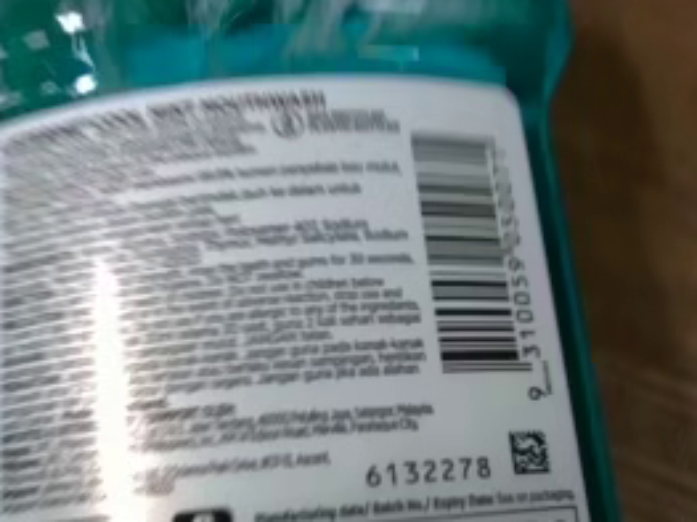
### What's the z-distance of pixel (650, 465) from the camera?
133 mm

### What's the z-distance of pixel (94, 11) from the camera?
86 mm

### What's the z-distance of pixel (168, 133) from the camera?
81 mm

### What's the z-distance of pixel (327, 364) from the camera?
73 mm

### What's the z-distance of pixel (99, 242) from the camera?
78 mm

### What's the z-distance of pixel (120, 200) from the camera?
79 mm

